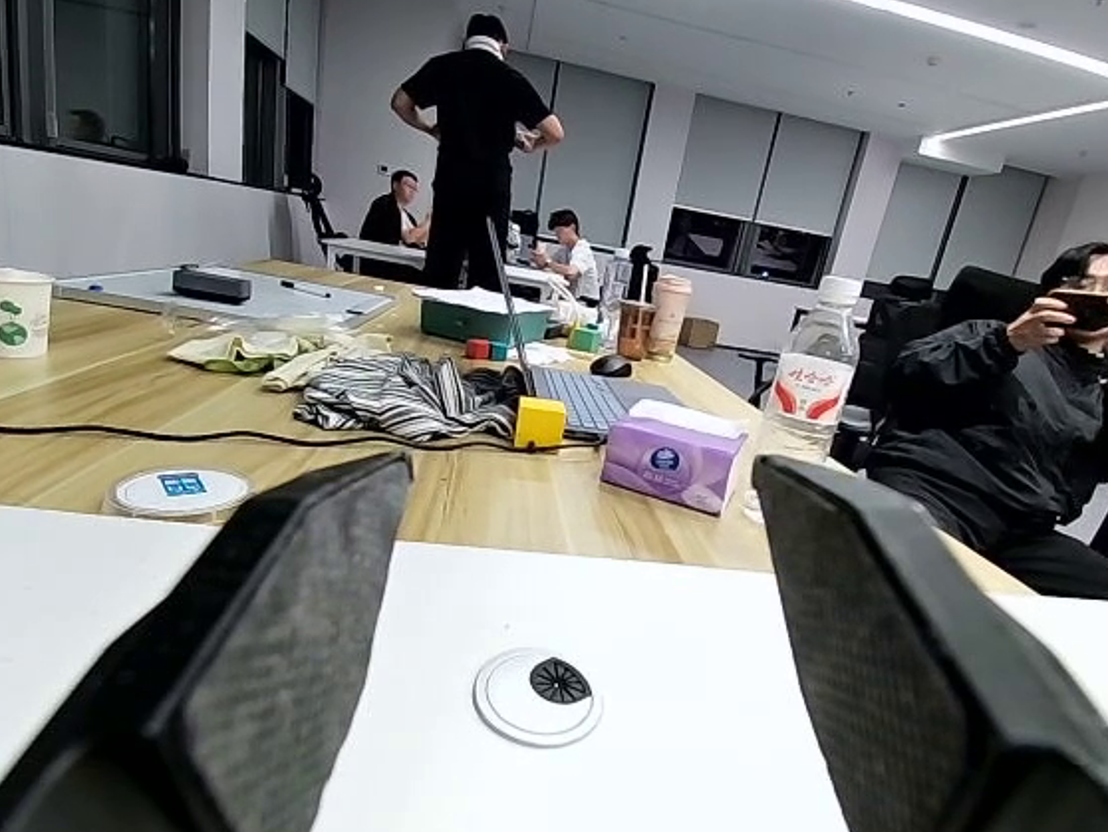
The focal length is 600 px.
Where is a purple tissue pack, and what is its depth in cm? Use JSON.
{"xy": [682, 461], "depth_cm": 55.8}
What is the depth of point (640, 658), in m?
0.316
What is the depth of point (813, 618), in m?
0.079
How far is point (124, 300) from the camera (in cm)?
88.2
